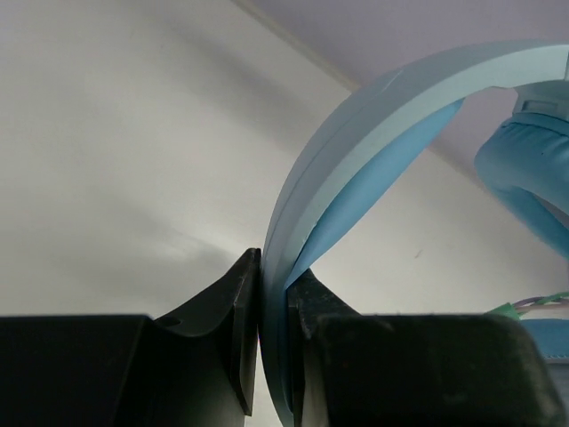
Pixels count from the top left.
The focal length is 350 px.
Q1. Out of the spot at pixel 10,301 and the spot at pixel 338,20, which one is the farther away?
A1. spot at pixel 338,20

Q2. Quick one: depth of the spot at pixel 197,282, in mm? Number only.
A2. 328

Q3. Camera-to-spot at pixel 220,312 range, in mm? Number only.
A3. 82

